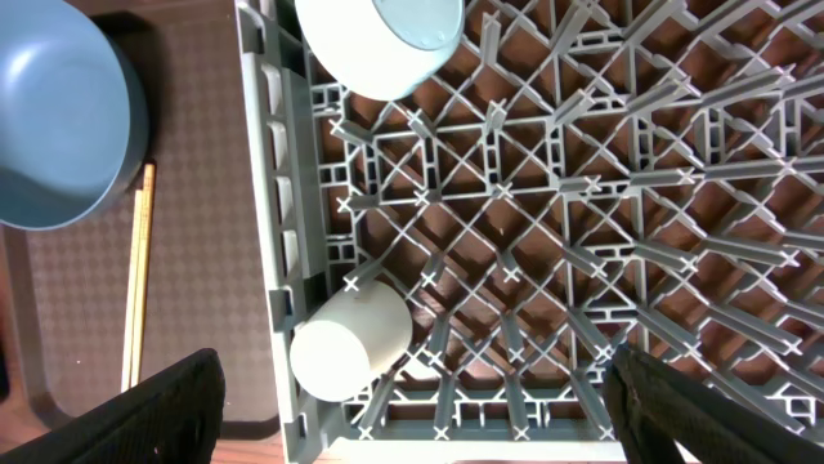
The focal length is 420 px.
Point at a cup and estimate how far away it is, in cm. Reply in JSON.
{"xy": [350, 342], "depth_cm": 27.7}
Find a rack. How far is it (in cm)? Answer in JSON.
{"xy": [541, 232], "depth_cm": 34.3}
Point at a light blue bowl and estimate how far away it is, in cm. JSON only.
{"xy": [65, 116], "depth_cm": 40.6}
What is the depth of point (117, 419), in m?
0.06
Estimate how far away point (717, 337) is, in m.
0.33
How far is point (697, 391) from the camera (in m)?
0.07
